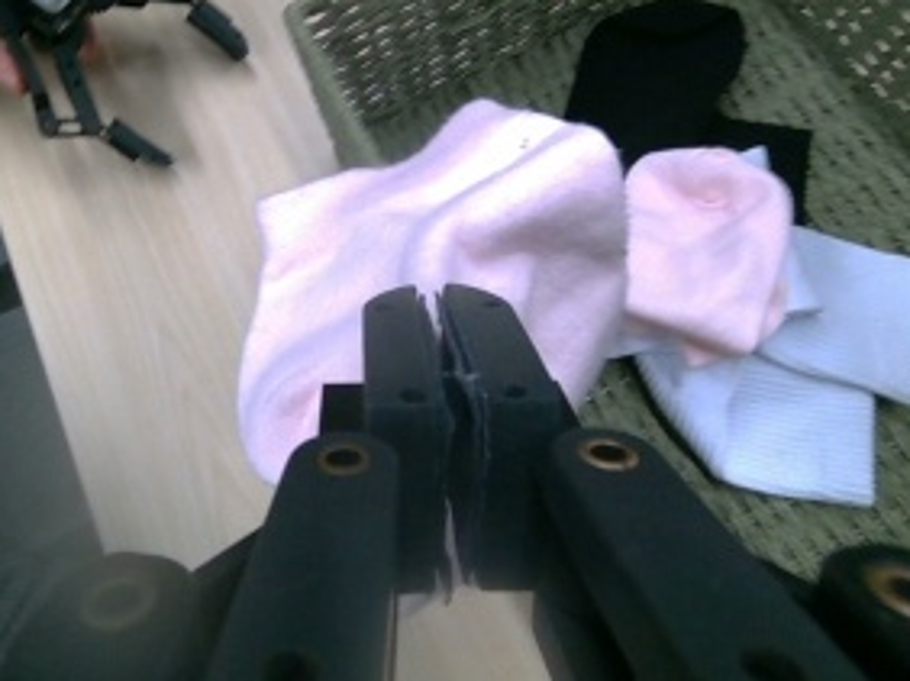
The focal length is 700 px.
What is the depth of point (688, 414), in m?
0.308
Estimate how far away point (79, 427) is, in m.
0.381
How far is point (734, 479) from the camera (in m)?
0.306
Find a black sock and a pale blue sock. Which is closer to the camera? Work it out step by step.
Black sock: at (672, 69), depth: about 36.1 cm
Pale blue sock: at (798, 401), depth: about 31.2 cm
Depths: 31.2 < 36.1
Closer: pale blue sock
